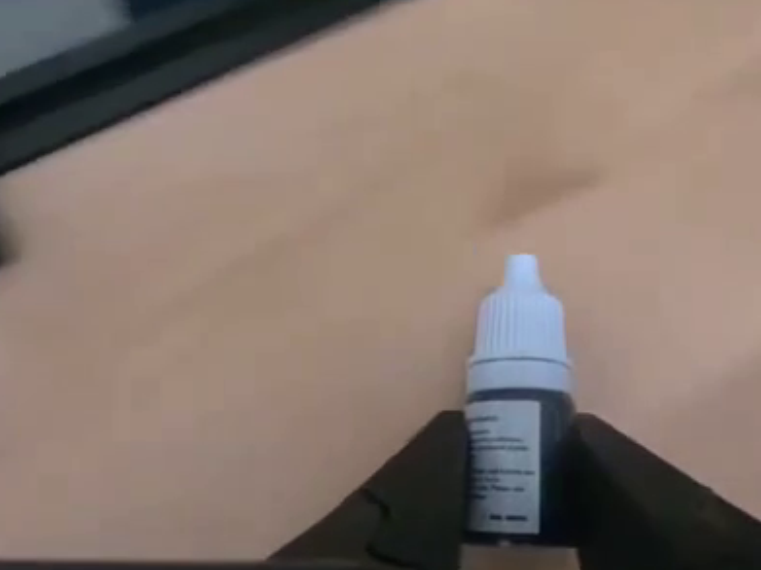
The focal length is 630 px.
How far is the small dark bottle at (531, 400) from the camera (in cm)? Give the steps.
True size ≈ 1.5 cm
Edge pixels: (468, 400), (571, 400)
Apparent size = 571 − 468 = 103 px
Distance = focal length × true size / apparent size = 630 × 1.5 / 103 = 9.2 cm
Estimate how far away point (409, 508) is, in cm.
7.0
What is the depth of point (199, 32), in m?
0.124
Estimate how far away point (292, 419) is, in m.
0.107
